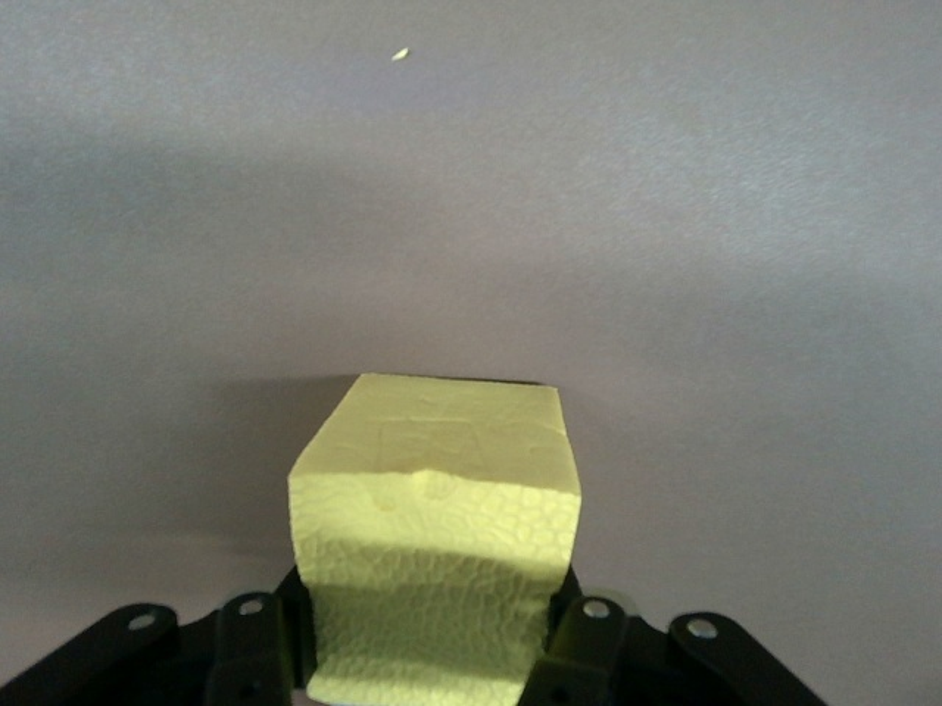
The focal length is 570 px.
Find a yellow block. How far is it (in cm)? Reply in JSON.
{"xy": [433, 491], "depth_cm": 11.6}
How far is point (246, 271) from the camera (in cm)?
16.0
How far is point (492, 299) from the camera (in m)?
0.17
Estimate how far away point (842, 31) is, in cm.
15.1
